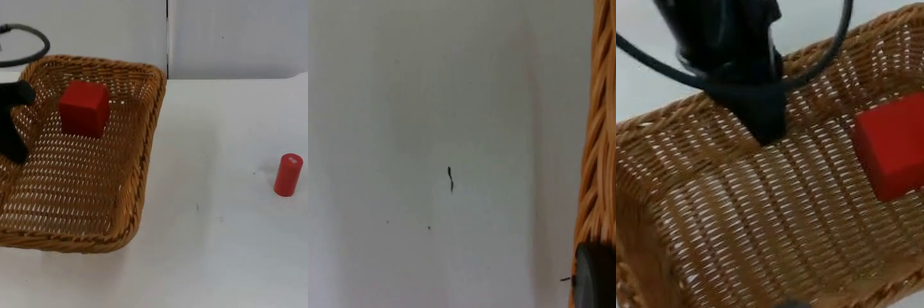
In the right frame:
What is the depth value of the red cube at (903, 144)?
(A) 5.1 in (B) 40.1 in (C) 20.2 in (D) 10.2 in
(C)
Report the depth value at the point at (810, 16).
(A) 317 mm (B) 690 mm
(B)
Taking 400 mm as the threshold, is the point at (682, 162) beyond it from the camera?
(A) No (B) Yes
(B)
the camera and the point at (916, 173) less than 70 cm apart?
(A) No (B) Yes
(B)
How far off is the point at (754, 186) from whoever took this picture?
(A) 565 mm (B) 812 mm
(A)
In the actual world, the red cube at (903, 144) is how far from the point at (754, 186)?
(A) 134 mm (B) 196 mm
(A)
